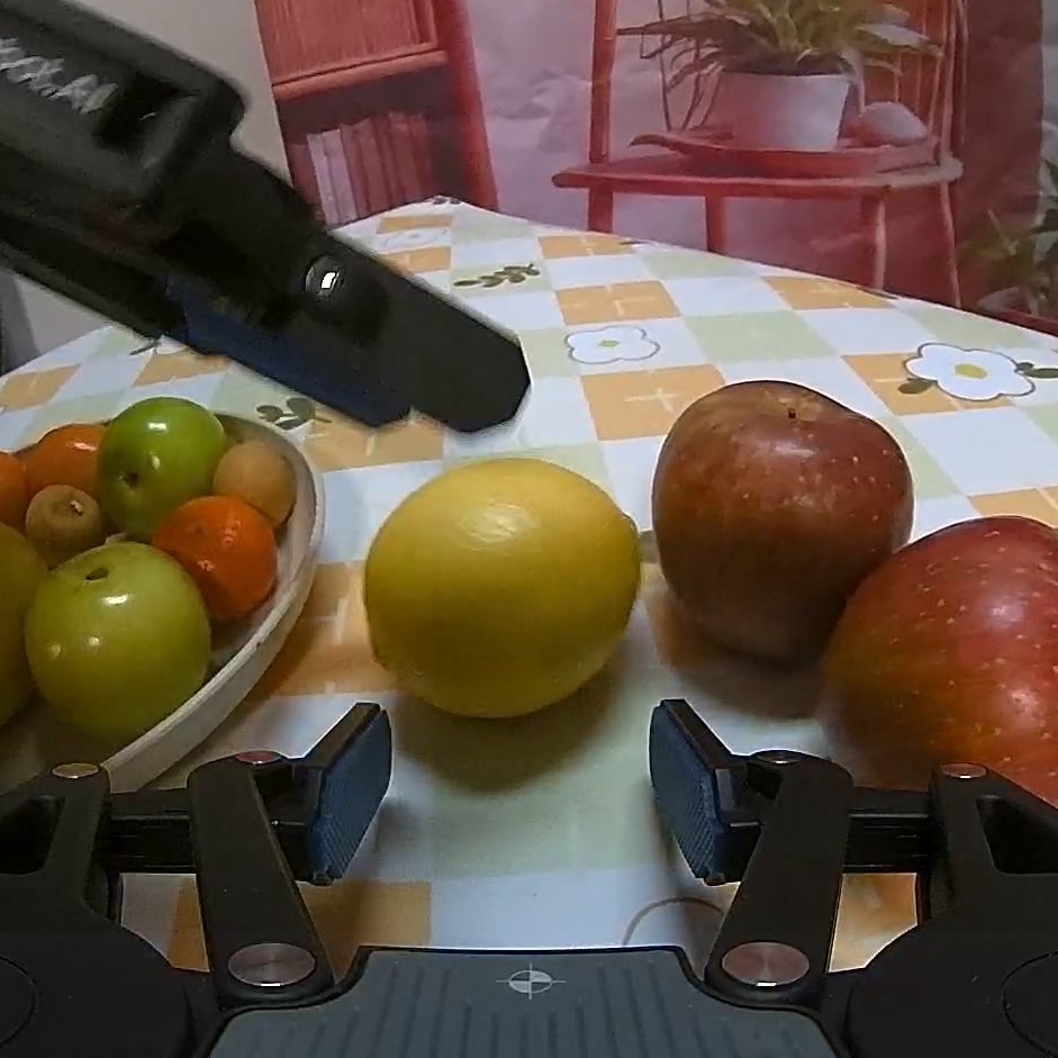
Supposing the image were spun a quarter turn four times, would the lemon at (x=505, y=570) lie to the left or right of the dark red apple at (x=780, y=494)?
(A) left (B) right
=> (A)
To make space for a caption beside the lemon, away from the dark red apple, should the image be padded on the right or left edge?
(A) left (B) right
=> (A)
